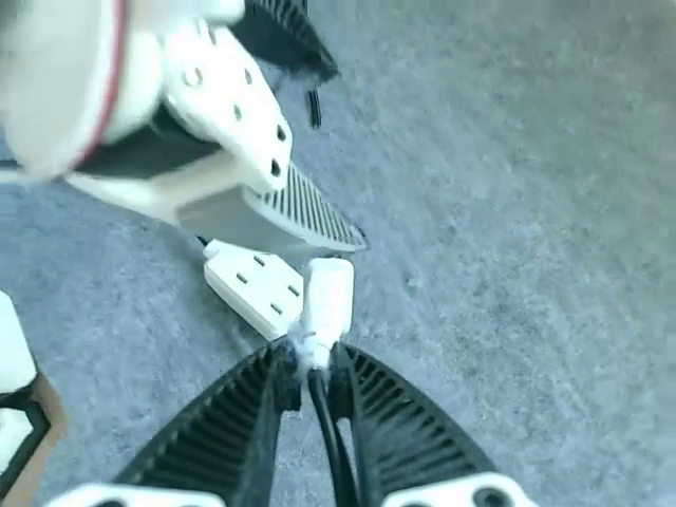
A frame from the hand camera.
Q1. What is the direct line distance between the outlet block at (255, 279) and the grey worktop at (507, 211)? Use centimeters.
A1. 15.3 cm

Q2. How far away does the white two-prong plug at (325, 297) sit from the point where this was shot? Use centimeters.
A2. 12.8 cm

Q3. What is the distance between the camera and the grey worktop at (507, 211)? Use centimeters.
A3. 28.1 cm

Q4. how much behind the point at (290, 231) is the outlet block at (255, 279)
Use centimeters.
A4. 9.1 cm

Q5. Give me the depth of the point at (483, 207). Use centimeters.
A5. 28.0 cm

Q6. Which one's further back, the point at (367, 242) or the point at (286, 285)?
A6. the point at (367, 242)

